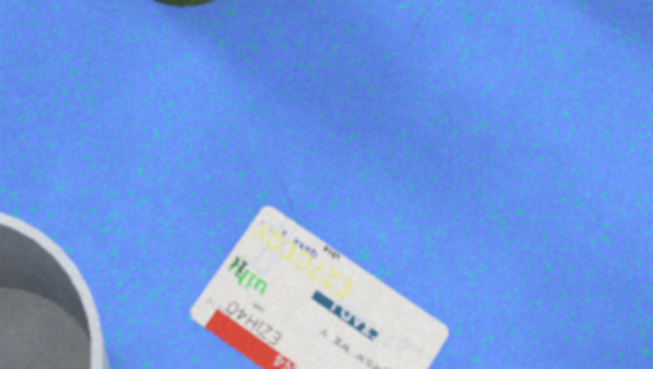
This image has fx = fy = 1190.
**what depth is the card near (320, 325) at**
45.9cm

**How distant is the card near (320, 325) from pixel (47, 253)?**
14.1cm

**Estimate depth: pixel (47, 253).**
34.7cm

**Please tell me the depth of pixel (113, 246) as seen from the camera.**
45.7cm

